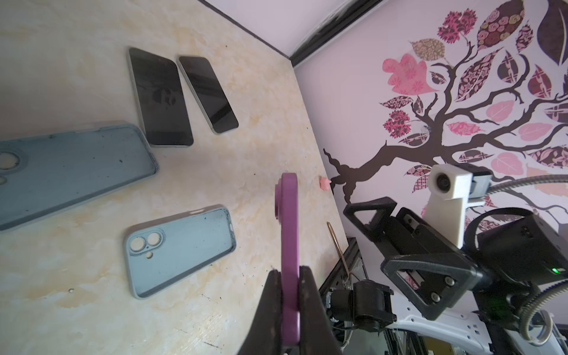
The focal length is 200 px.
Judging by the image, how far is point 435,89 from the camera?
0.609 meters

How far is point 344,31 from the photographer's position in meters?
0.734

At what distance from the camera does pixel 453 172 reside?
0.670ft

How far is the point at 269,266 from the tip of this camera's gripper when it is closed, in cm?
33.5

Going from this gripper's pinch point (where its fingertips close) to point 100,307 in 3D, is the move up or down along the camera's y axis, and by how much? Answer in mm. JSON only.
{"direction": "down", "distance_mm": 82}

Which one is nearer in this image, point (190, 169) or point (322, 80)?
point (190, 169)

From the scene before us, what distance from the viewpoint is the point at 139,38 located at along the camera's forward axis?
318 millimetres

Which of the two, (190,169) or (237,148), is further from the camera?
(237,148)

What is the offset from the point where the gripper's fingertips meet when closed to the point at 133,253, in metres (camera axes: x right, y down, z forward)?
(-0.182, 0.043, 0.140)

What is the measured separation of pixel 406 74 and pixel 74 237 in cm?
82.7

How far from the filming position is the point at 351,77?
74.0cm

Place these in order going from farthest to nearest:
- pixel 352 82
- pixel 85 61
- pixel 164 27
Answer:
pixel 352 82
pixel 164 27
pixel 85 61

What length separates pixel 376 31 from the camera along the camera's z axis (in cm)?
68.2

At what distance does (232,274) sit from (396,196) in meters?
0.600

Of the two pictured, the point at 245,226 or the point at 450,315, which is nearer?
the point at 245,226

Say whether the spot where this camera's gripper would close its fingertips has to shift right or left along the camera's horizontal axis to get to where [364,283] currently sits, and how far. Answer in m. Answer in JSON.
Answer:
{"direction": "right", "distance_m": 0.178}

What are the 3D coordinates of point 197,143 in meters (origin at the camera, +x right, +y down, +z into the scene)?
(-0.158, -0.042, 0.348)

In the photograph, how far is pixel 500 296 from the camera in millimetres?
237

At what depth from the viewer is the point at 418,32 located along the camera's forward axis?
61.8cm

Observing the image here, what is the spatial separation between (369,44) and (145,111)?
721 mm

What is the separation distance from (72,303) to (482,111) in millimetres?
879

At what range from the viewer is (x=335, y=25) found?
0.735m

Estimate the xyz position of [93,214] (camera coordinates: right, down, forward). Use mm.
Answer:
(-215, 47, 218)

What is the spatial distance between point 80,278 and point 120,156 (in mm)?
130

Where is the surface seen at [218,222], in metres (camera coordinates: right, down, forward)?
(-0.117, 0.084, 0.335)

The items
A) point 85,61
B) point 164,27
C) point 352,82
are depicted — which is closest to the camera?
point 85,61

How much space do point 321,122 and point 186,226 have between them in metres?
0.652
